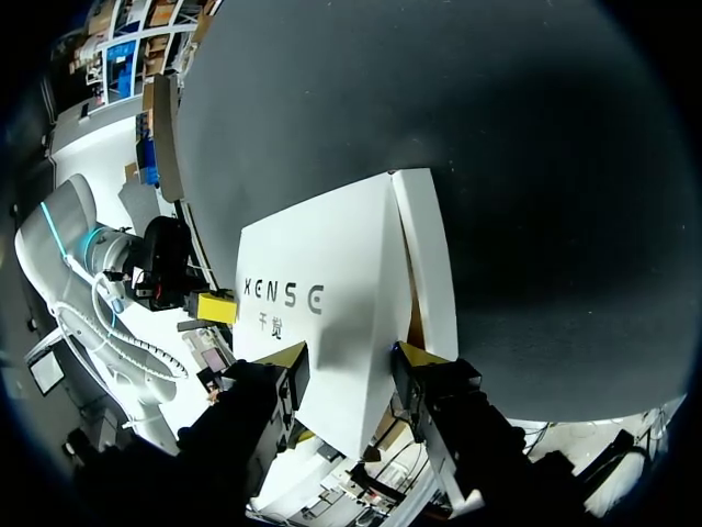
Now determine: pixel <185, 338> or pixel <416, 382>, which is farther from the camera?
pixel <185, 338>
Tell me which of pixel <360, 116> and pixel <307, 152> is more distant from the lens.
pixel <307, 152>
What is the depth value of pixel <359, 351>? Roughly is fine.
~4 in
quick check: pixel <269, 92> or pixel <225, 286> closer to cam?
pixel <269, 92>
